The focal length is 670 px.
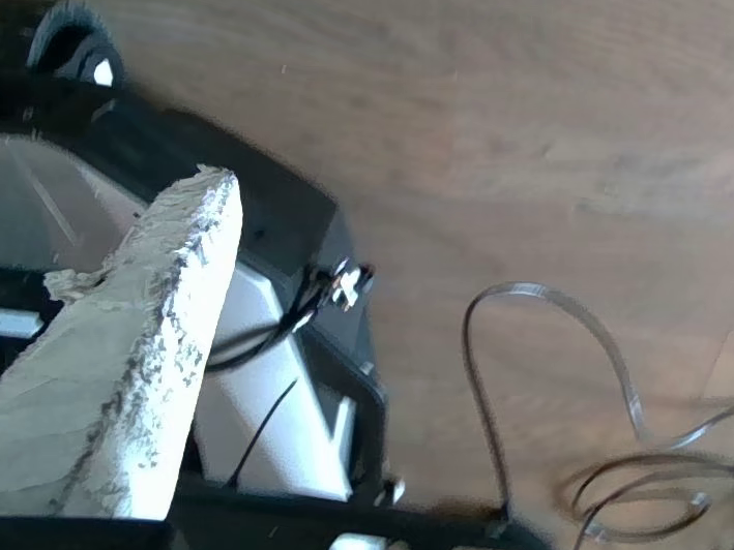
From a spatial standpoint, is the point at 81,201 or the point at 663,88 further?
the point at 663,88

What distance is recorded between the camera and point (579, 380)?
787 millimetres

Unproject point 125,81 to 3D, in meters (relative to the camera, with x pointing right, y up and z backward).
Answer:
(-0.217, 0.177, -0.624)

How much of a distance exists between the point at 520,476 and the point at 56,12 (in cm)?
76.3

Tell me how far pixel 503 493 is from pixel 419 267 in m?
0.425

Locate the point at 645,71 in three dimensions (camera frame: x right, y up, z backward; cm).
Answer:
(23.7, 17.3, -53.7)

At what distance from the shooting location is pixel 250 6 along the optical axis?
563 mm

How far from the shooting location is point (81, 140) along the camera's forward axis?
1.295ft

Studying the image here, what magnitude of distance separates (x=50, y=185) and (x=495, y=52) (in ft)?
1.158

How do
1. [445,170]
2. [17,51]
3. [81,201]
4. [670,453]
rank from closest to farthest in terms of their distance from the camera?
[81,201], [17,51], [445,170], [670,453]

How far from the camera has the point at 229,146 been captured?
0.615 metres

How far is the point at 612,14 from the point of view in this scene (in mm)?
515

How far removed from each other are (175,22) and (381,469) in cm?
42.7

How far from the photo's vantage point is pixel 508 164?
2.024ft

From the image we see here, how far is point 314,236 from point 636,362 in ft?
1.412

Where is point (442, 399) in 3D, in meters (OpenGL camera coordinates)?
(0.096, -0.155, -0.839)

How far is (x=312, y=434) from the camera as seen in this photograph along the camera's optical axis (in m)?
0.526

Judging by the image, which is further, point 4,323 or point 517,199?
point 517,199

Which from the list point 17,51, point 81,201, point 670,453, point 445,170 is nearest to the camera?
point 81,201

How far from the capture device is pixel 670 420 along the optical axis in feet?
2.645

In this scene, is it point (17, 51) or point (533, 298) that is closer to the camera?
point (17, 51)

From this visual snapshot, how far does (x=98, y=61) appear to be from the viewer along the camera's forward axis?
566 millimetres

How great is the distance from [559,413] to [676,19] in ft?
1.630
